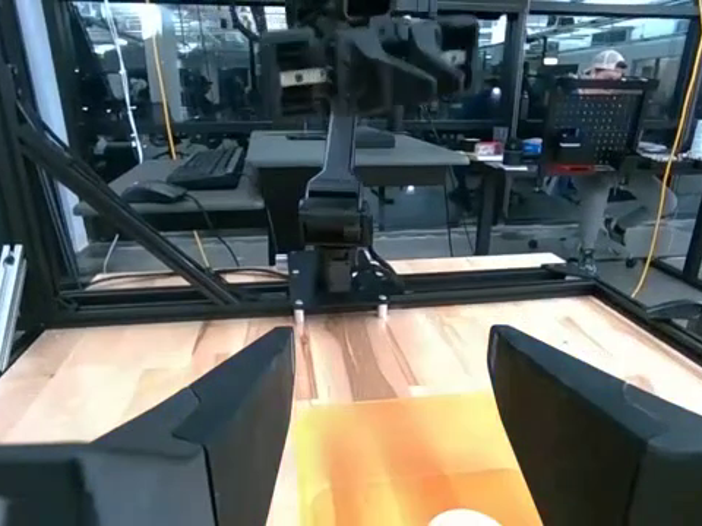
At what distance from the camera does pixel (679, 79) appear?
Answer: 336.4 centimetres
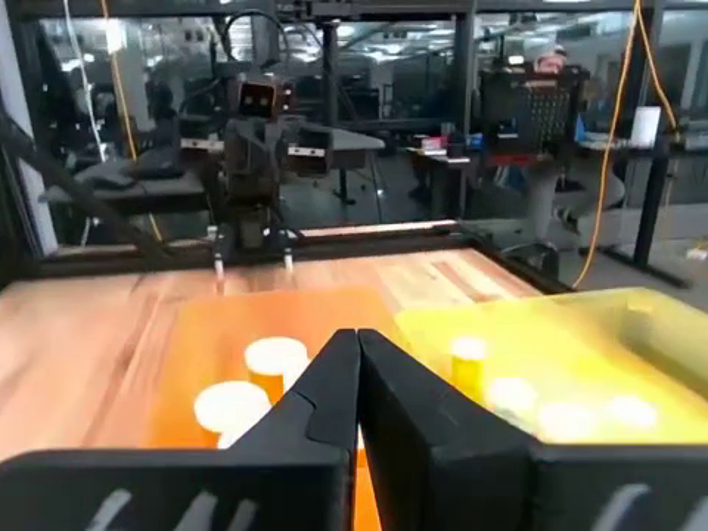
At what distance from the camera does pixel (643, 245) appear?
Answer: 328.7 centimetres
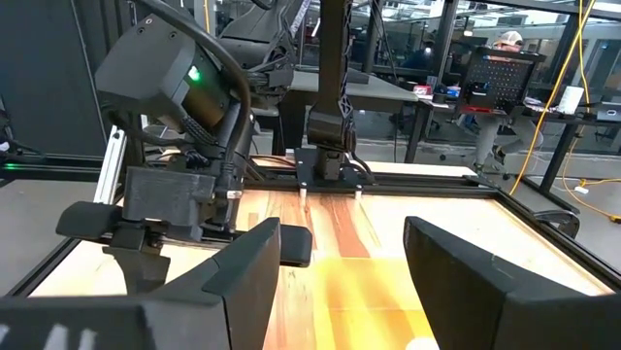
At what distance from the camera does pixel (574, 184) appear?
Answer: 330.0 centimetres
